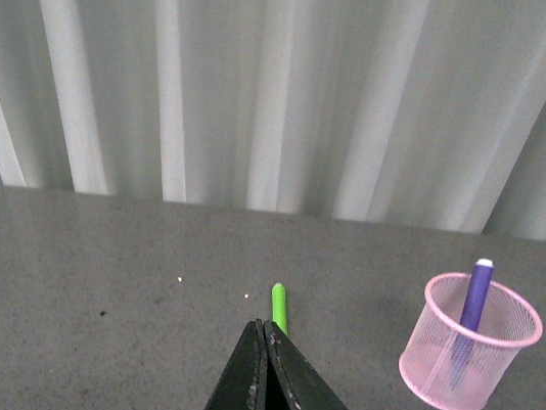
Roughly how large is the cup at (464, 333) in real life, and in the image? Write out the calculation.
True span ≈ 12.8 cm
Endpoints: (415, 395), (504, 285)
Span in pixels = √((504 − 415)² + (395 − 285)²) = 141 px
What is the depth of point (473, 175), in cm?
60.2
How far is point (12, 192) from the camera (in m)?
0.704
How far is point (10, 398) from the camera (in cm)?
35.9
